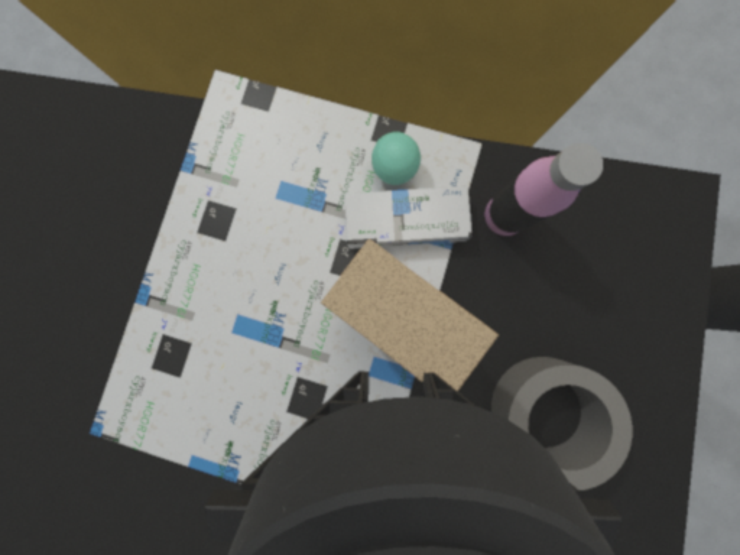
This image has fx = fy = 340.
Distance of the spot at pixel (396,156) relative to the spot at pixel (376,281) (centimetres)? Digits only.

17.4

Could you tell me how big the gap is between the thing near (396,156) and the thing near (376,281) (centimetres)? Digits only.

8.7

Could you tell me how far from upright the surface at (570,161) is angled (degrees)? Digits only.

90

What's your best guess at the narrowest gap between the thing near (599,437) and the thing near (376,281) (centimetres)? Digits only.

8.4

